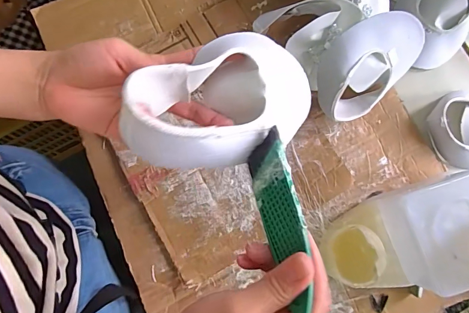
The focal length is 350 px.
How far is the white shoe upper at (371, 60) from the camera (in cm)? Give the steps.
Endpoints: (412, 14), (322, 110)
Physical size ≈ 17.9 cm
Size in pixels = √((412 - 322)² + (110 - 14)²) = 132 px
Distance = focal length × physical size / size in pixels = 350 × 17.9 / 132 = 47.5 cm
